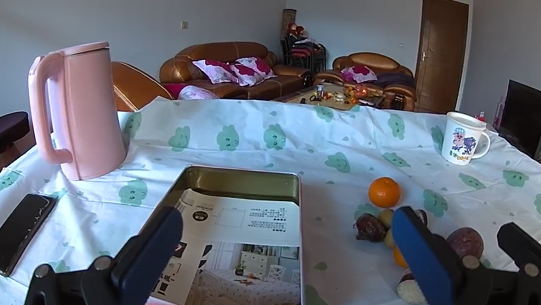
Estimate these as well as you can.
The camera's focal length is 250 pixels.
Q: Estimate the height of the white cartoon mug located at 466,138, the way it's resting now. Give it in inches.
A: 3.6 inches
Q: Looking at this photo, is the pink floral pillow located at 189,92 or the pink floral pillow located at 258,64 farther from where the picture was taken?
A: the pink floral pillow located at 258,64
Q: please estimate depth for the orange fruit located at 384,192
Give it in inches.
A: 12.6 inches
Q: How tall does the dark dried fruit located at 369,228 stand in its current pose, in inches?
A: 1.1 inches
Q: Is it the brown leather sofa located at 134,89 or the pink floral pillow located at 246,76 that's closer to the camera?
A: the brown leather sofa
